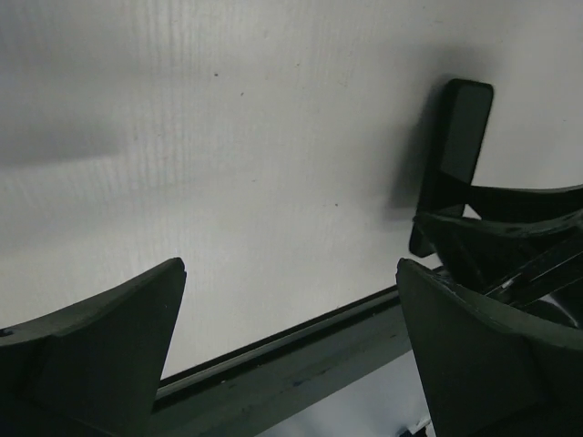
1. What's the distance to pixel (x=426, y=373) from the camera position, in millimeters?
115
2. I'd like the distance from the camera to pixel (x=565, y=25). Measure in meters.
0.322
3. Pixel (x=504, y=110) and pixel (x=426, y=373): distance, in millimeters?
320
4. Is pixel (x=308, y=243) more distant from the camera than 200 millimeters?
Yes
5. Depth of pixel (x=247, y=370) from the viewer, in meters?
0.340
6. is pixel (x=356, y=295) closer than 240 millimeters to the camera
No
